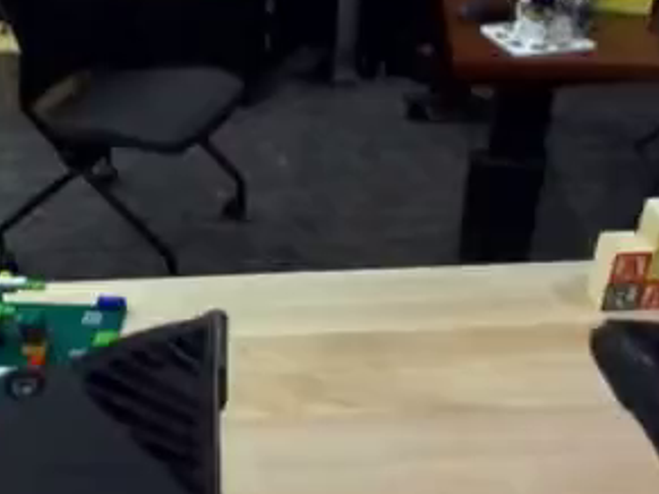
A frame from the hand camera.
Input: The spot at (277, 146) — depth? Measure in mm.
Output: Around 2622 millimeters
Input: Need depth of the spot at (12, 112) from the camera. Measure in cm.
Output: Around 276.7 centimeters
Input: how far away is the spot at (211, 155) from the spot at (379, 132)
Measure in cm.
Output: Around 64.0 centimeters
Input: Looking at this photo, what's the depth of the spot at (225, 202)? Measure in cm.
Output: Around 235.6 centimeters
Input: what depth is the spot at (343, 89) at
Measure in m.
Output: Around 2.974 meters
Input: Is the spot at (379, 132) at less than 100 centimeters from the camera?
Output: No
